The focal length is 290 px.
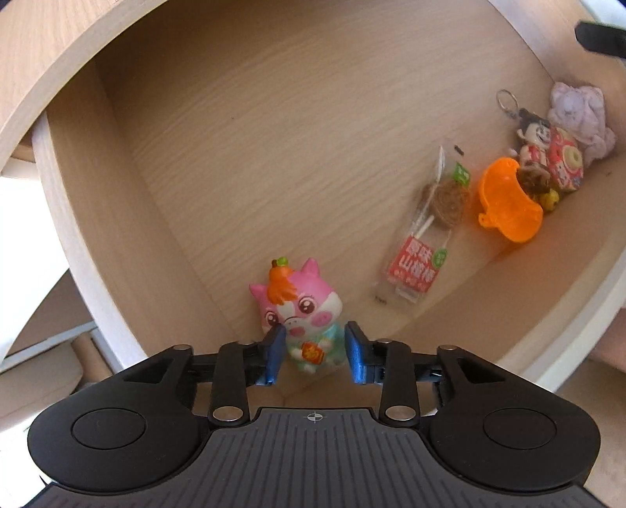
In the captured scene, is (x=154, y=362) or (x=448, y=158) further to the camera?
(x=448, y=158)

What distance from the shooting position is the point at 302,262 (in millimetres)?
189

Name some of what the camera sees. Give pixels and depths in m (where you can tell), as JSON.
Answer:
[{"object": "orange scoop", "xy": [505, 207]}, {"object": "drawer", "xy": [274, 117], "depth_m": 0.178}, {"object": "snack packet", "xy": [423, 235], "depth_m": 0.187}, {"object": "purple plush", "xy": [579, 113]}, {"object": "pink pig toy", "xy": [297, 309], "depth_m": 0.164}, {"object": "keychain doll", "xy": [548, 152]}]

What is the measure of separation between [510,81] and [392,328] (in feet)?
0.769

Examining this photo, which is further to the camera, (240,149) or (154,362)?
(240,149)

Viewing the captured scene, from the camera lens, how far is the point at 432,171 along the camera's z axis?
184 mm

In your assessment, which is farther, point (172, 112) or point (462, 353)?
point (172, 112)

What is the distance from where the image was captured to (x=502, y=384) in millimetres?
63

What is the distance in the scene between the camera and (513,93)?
0.177 m

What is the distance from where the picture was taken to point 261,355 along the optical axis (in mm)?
100

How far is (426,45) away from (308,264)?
195 mm

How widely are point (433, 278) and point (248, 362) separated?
0.141 metres

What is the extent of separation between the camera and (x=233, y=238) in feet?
0.609

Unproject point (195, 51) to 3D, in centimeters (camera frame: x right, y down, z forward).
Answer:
(-9.2, -16.0, 17.0)

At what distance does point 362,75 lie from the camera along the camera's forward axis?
17.6 centimetres

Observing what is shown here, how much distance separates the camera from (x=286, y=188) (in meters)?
0.183

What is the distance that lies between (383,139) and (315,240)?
0.082m

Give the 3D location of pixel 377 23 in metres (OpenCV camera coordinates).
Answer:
(0.049, -0.185, 0.171)
